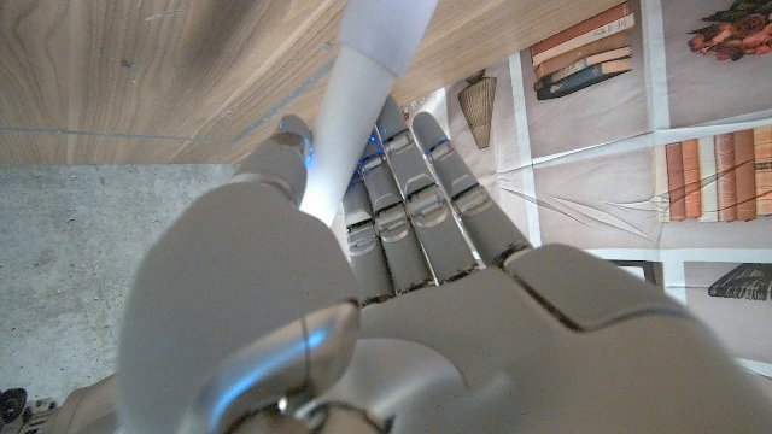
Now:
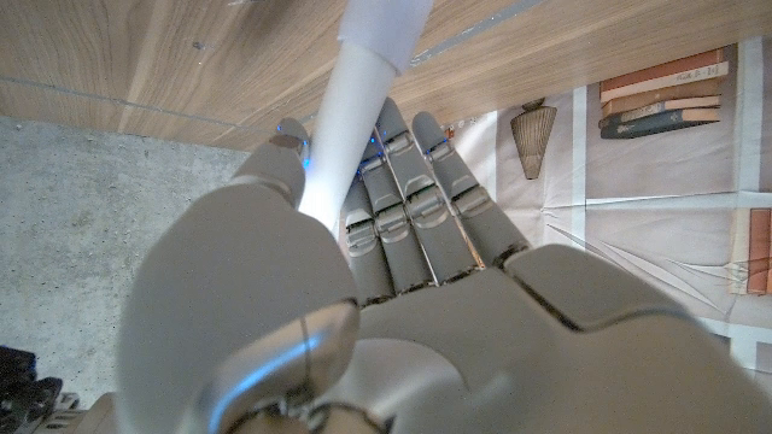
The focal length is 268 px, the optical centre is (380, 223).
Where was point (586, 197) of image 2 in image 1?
[532, 157]
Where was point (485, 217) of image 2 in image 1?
moved
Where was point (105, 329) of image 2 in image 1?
[88, 363]
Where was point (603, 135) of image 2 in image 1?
[539, 97]
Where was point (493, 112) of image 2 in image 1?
[441, 89]
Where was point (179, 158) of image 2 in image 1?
[138, 180]
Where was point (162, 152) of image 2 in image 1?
[119, 177]
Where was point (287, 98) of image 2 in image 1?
[234, 103]
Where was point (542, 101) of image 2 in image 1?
[483, 73]
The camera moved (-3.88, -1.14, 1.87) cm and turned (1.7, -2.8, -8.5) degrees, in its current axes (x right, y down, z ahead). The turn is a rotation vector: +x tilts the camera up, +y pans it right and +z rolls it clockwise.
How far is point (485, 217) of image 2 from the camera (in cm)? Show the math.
Same point in image 1: it moved, so can't triangulate
Estimated depth ≈ 11.0 cm
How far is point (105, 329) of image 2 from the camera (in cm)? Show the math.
Same point in image 1: (88, 363)
Lens distortion: small, but non-square pixels can throw off triangulation
Estimated depth ≈ 59.5 cm
